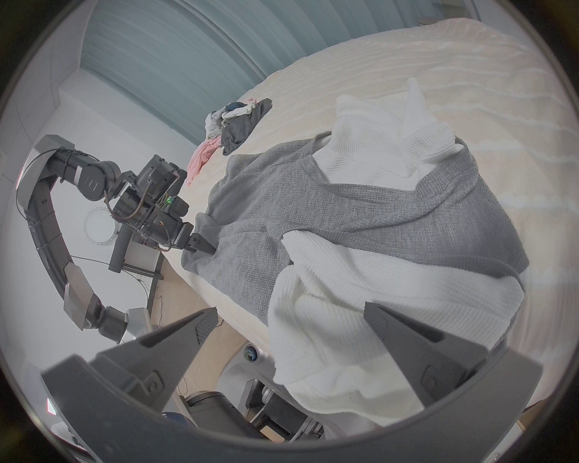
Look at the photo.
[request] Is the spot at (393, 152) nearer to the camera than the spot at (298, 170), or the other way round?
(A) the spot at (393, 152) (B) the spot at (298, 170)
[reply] (A)
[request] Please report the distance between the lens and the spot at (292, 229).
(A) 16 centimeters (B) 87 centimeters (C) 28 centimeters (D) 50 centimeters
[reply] (A)
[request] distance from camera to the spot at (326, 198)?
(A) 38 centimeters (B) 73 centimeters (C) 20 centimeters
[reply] (C)
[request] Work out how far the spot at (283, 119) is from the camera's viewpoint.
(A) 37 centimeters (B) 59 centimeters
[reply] (A)
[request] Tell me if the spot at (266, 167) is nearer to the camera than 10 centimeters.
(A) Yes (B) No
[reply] (B)
